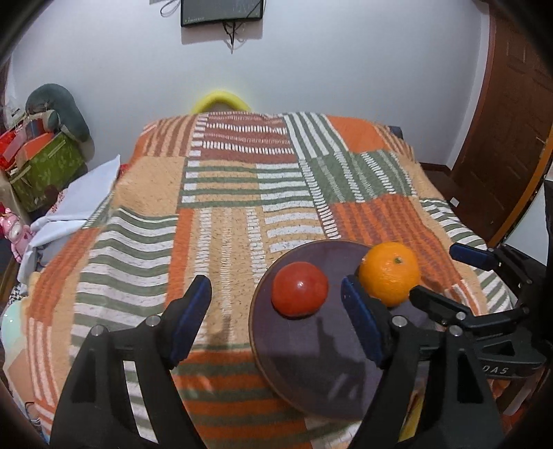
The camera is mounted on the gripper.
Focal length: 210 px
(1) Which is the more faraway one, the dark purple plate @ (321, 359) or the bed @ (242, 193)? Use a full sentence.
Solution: Comparing how far the dark purple plate @ (321, 359) and the bed @ (242, 193) are from the camera, the farther is the bed.
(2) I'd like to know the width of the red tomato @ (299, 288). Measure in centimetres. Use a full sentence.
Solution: From the image, the width of the red tomato @ (299, 288) is estimated at 4.9 cm.
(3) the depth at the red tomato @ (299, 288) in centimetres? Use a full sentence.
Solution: The distance from the camera to the red tomato @ (299, 288) is 16.5 cm.
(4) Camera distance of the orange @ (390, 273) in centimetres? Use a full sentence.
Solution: The orange @ (390, 273) lies at roughly 17.3 cm from the camera.
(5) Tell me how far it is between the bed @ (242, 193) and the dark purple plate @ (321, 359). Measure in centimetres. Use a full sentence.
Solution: Measured point to point, the bed @ (242, 193) and the dark purple plate @ (321, 359) are 24.6 cm apart.
